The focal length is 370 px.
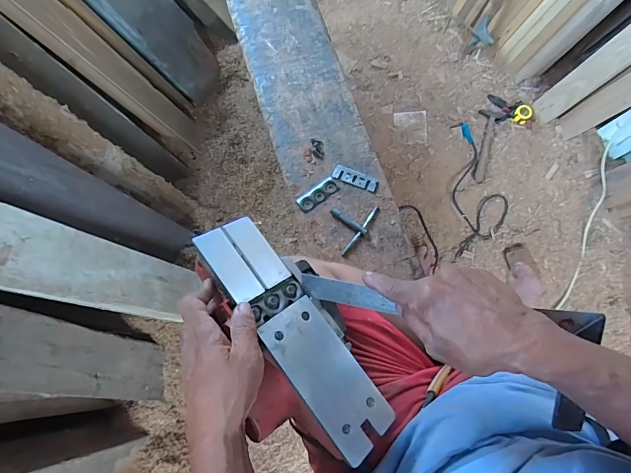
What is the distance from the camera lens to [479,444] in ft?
1.30

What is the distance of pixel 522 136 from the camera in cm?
129.0

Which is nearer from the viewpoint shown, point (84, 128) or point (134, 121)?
point (84, 128)

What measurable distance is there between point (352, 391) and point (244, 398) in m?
0.12

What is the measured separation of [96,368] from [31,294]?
19.1 cm

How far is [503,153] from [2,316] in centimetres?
140.0

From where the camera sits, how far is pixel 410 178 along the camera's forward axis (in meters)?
1.33

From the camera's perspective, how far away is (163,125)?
114.1cm

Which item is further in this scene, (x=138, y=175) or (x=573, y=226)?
(x=573, y=226)

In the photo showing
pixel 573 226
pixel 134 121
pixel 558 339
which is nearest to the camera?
pixel 558 339

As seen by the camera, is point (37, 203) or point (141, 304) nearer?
point (37, 203)

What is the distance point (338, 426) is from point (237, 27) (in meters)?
0.78

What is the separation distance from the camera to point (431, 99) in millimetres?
1368

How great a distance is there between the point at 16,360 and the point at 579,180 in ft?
5.21

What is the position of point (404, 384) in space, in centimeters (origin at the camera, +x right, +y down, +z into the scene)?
(11.6, 19.1, 47.8)

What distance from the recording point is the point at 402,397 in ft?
1.54

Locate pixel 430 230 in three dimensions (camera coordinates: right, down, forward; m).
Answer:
(0.395, -0.022, 1.266)

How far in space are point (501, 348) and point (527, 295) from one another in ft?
1.25

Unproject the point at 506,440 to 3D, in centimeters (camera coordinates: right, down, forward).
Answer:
(20.6, 22.0, 39.3)

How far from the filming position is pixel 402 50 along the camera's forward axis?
4.731 ft

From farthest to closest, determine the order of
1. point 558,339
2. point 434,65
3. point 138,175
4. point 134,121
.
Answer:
point 434,65, point 134,121, point 138,175, point 558,339

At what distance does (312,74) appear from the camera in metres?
0.75

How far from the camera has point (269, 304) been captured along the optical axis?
41.4 cm
